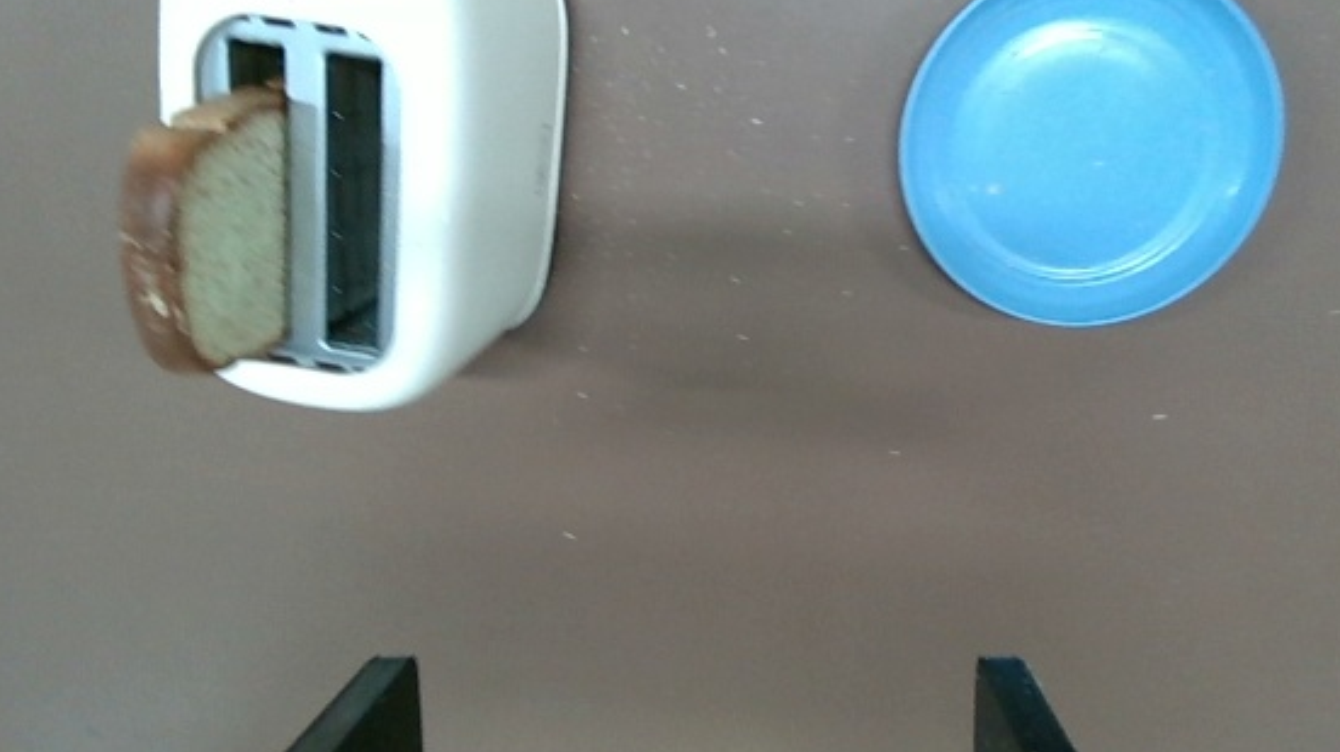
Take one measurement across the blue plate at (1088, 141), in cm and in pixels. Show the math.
True span ≈ 19.9 cm
Edges: (901, 138), (1282, 138)
Apparent span = 1282 - 901 = 381 px
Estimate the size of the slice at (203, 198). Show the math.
True span ≈ 10.2 cm
Edges: (203, 103), (203, 369)
Apparent span = 369 - 103 = 266 px
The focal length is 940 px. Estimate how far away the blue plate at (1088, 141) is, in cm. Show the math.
Depth = focal length * true span / apparent span = 940 * 19.9 / 381 = 49.1 cm
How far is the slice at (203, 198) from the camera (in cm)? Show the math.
Depth = focal length * true span / apparent span = 940 * 10.2 / 266 = 36.0 cm
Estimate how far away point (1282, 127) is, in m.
0.51
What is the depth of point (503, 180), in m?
0.45
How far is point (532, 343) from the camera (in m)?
0.58
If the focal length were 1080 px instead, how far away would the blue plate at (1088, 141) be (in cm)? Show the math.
Depth = focal length * true span / apparent span = 1080 * 19.9 / 381 = 56.4 cm
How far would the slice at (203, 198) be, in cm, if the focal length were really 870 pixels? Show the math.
Depth = focal length * true span / apparent span = 870 * 10.2 / 266 = 33.4 cm
